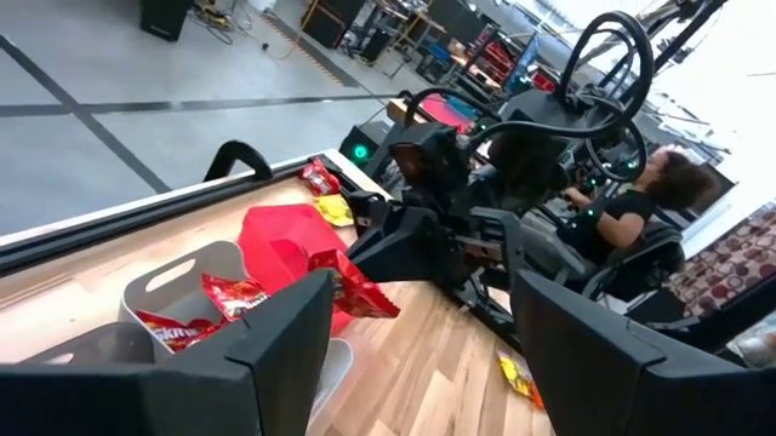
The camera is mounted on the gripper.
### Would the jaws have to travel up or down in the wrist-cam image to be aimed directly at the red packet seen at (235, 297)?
down

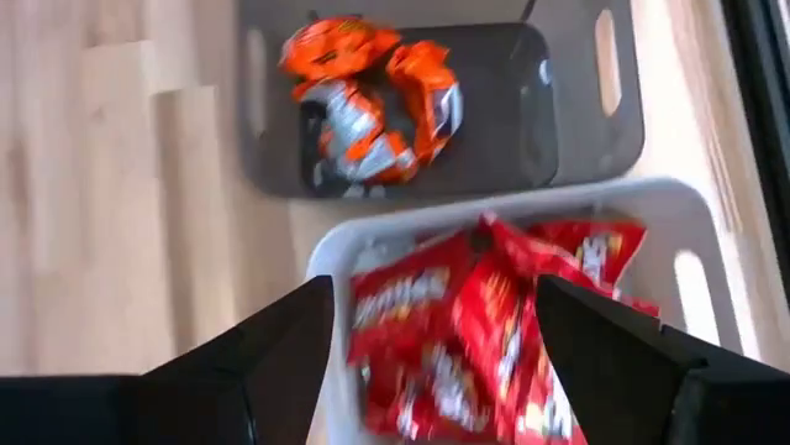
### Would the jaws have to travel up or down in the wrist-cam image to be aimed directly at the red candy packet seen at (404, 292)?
down

